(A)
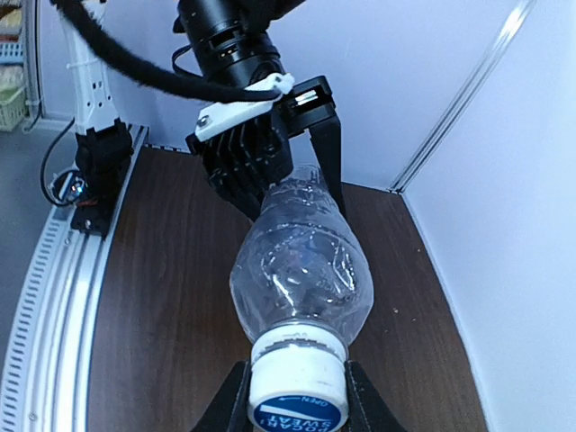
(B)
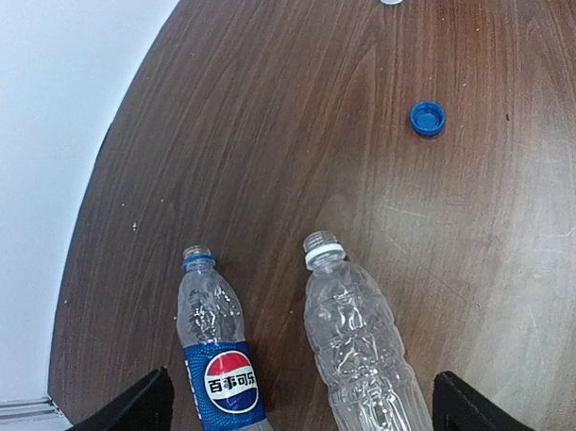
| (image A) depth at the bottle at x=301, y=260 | 11.3 cm. |
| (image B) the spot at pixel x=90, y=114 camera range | 46.9 cm. |
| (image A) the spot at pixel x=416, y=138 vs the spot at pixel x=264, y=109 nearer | The spot at pixel x=264, y=109. |
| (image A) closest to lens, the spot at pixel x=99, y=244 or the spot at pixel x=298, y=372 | The spot at pixel x=298, y=372. |
